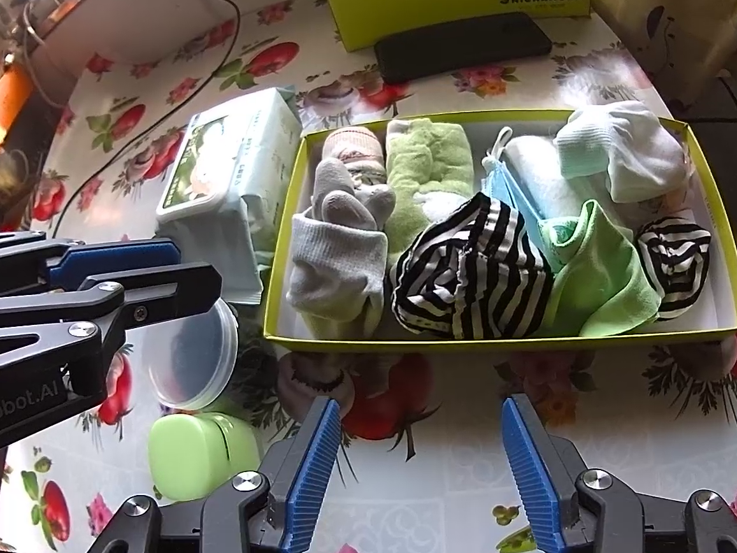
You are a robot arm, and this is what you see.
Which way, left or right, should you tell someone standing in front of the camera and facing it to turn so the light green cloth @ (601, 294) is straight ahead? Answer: left
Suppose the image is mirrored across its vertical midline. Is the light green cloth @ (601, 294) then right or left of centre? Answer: left
